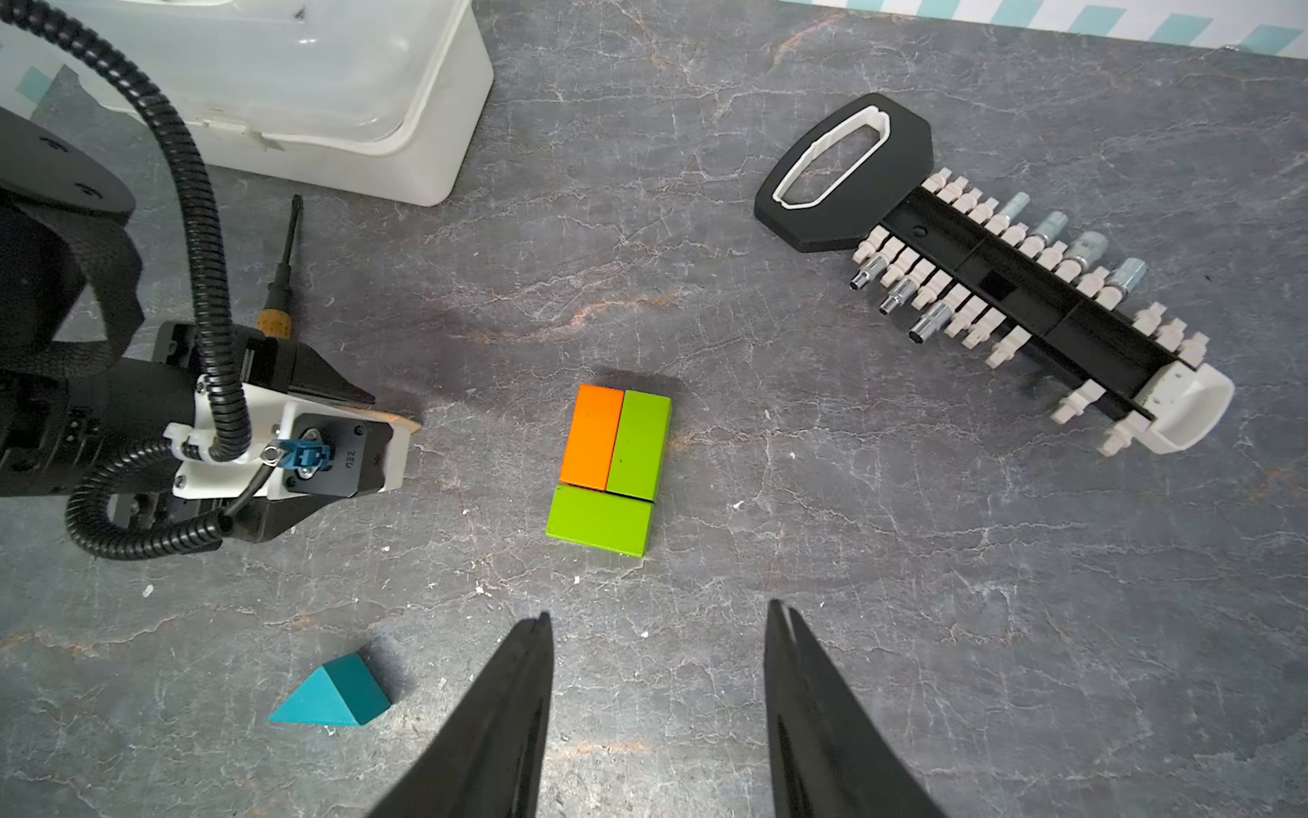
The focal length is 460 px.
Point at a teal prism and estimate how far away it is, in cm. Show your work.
Position in the image: (332, 694)
Edge pixels: (309, 677), (339, 726)
Span in pixels = √((339 - 309)² + (726 - 677)²) = 57 px
Physical span ≈ 3.2 cm
Depth = focal length · physical span / span in pixels = 460 · 3.2 / 57 = 25.8 cm
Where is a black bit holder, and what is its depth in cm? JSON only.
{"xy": [992, 283], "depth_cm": 30.1}
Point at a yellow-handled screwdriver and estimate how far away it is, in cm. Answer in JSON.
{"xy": [281, 283], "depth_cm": 35.9}
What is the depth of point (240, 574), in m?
0.32
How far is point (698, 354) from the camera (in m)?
0.33
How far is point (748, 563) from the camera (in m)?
0.29
